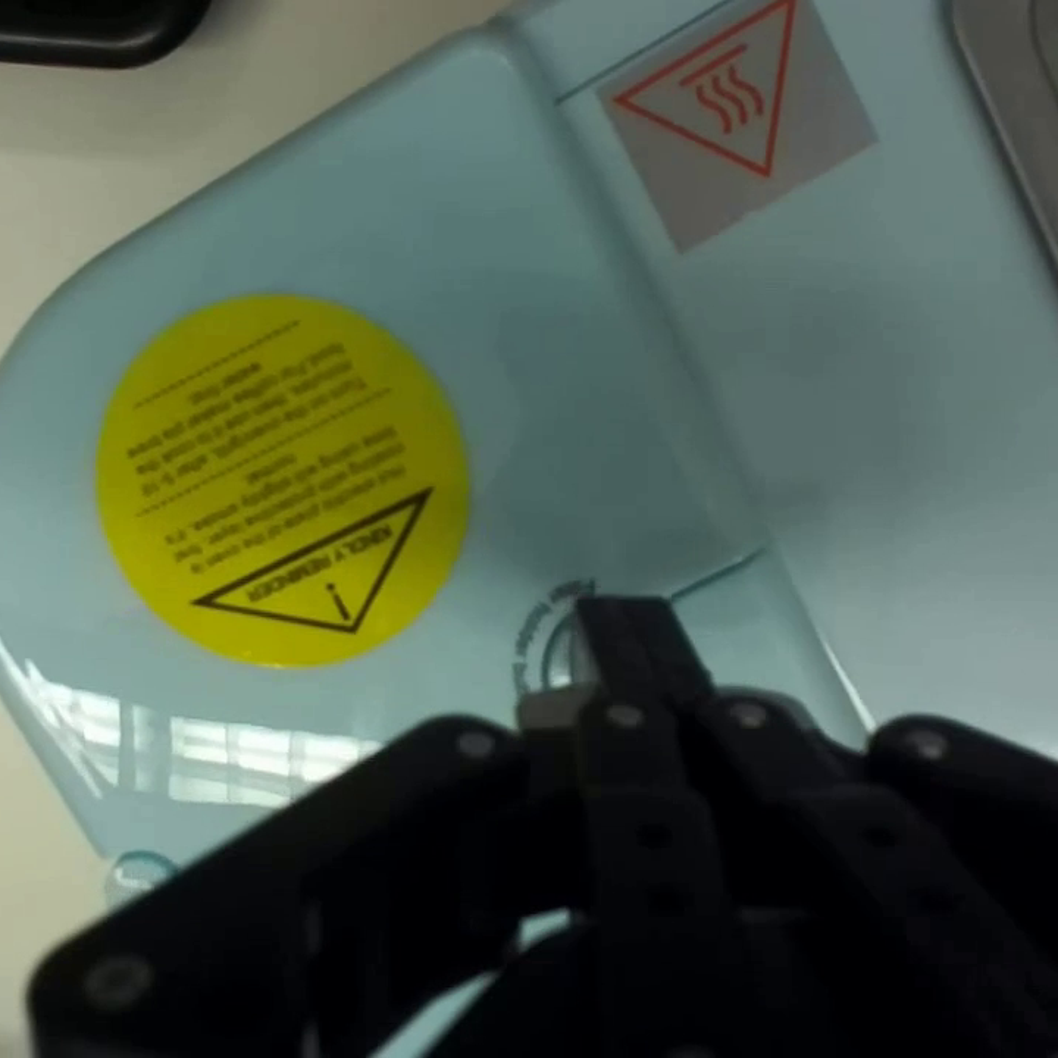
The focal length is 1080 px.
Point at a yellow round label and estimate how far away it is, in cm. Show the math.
Location: (281, 478)
Edges: (96, 481), (468, 481)
Size in the image = 468 - 96 = 372 px
Real size ≈ 6.4 cm
Distance from the camera = focal length · real size / size in the image = 1080 · 6.4 / 372 = 18.6 cm
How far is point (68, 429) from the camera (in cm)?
18.4
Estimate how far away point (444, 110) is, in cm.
16.8
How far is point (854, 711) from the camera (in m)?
0.187
